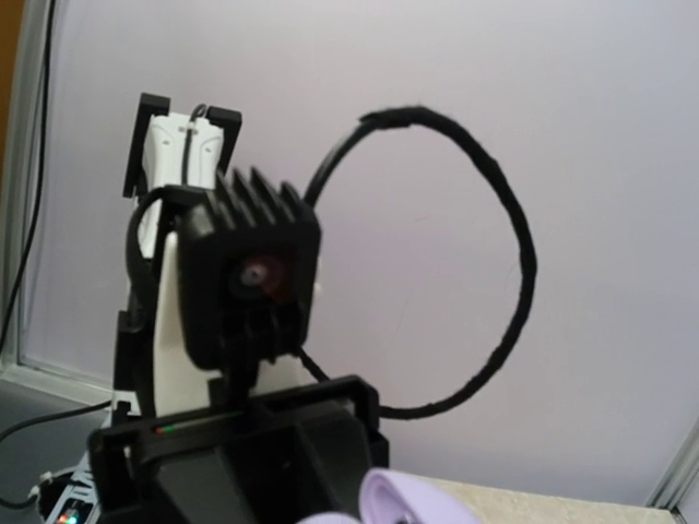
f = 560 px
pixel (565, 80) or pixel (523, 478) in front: pixel (565, 80)
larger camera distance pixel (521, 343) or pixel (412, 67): pixel (521, 343)
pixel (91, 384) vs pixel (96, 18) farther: pixel (91, 384)
